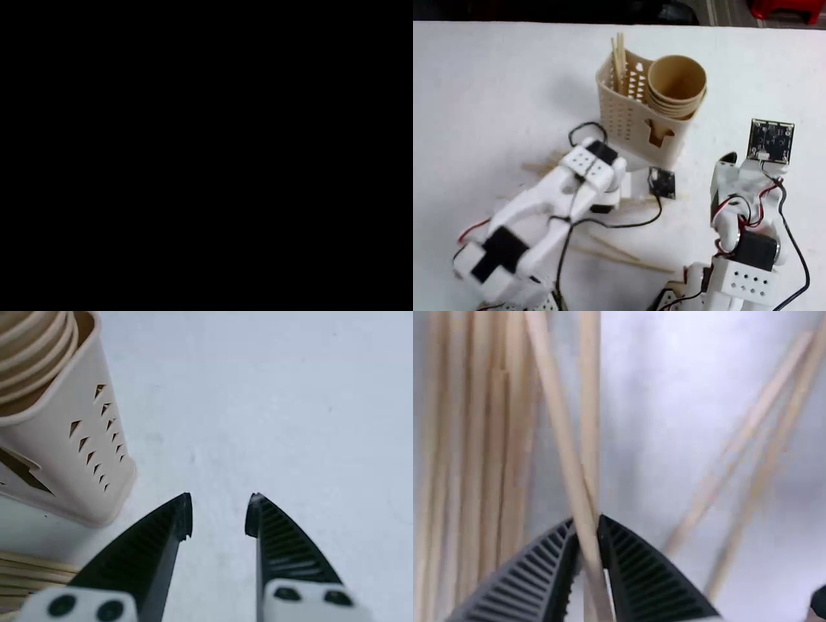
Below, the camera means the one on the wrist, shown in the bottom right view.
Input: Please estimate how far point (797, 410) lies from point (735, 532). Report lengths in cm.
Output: 6.2cm
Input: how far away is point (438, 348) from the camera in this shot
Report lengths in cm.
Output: 11.9cm
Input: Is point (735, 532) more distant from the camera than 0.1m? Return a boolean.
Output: True
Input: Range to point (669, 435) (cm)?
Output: 14.0cm
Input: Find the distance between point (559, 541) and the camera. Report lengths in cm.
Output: 11.4cm
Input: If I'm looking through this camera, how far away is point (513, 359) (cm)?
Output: 12.1cm
